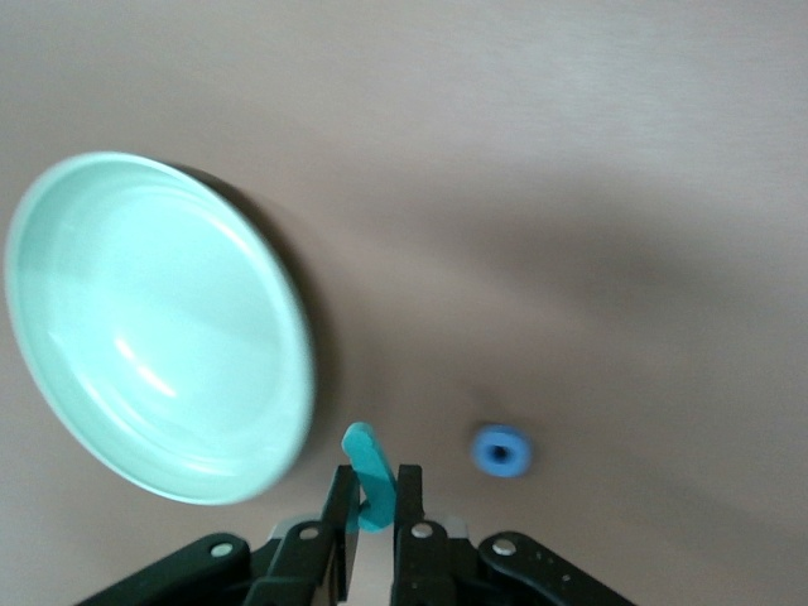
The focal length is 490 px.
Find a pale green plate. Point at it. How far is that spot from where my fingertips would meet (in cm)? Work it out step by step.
Where the fingertips would meet: pixel (377, 493), depth ≈ 16.4 cm
Pale green plate: pixel (158, 318), depth ≈ 28.5 cm
Ahead = object depth - fingertip depth = 28.5 - 16.4 = 12.1 cm
Right of the fingertips ≈ -13.6 cm
Down from the fingertips ≈ -5.6 cm
Straight-line distance = √(ahead² + right² + down²) = √(12.1² + (-13.6)² + (-5.6)²) = 19.0 cm
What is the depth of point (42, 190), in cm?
25.2
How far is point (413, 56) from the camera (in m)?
0.20
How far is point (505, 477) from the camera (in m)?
0.25
